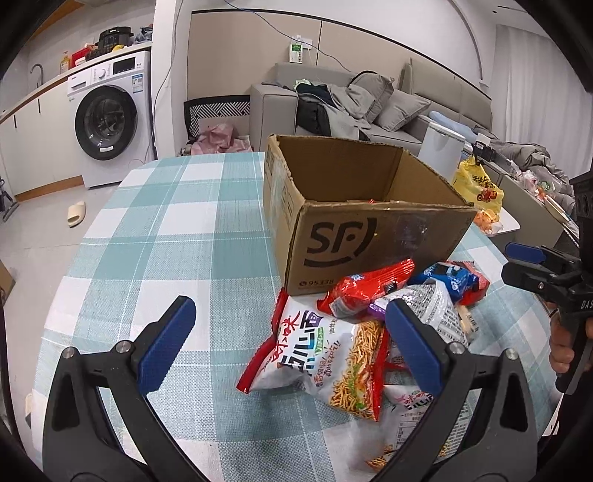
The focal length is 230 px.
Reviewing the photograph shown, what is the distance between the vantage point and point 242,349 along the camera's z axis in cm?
19.5

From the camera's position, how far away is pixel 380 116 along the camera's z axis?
1804mm

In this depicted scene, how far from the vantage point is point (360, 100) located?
1592 millimetres

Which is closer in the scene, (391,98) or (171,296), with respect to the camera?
(171,296)

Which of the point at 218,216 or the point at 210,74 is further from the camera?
the point at 210,74

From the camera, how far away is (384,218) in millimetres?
188

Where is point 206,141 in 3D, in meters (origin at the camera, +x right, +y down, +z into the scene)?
(-0.778, -0.861, 1.892)

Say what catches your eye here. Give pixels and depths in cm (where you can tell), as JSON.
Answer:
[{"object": "red packet", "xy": [367, 289], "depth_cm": 18.3}, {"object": "table", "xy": [167, 230], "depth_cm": 31.2}, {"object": "washing machine", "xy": [107, 122]}, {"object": "sofa", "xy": [272, 117], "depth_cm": 121.3}, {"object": "white noodle-snack bag", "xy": [333, 363], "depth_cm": 14.0}, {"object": "open cardboard box", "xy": [370, 230], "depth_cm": 19.6}]

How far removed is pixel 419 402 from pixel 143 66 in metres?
1.77

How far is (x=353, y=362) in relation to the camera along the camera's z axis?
0.14 meters

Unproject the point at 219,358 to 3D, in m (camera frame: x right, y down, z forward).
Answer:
(-0.066, 0.116, 0.184)

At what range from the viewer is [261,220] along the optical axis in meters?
0.35

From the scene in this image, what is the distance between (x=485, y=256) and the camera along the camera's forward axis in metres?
0.32

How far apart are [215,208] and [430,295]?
1.088 feet

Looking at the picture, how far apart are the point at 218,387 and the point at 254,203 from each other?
0.29 metres

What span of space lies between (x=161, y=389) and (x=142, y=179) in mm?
448

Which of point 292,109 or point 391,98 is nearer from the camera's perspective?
point 292,109

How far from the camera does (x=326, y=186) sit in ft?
1.20
